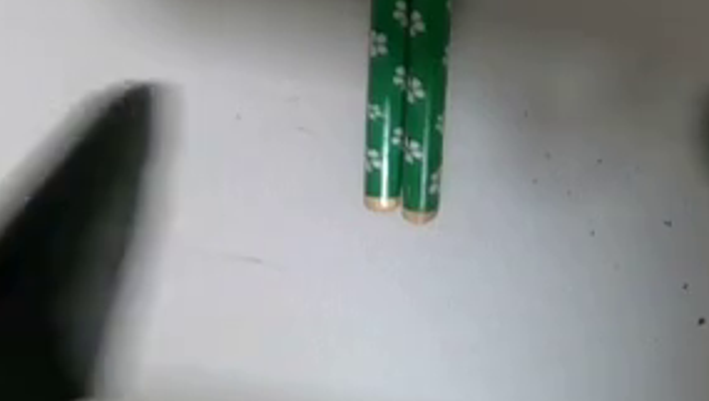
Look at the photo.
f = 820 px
What depth would a depth sensor at the camera report for the surface at (222, 305) in mm?
~181 mm.
Pick the nearer of the surface at (299, 275) and the surface at (384, 73).
The surface at (384, 73).
The surface at (254, 18) nearer to the lens than the surface at (508, 352)? Write 1 for yes and 0 for no.
1
Estimate the real-world distance between the surface at (461, 115) and the surface at (384, 73). Answer in mm.
~17 mm.
i need the depth for the surface at (347, 133)
Answer in mm.
~153 mm.
please estimate depth for the surface at (461, 115)
Answer in mm.
~147 mm.
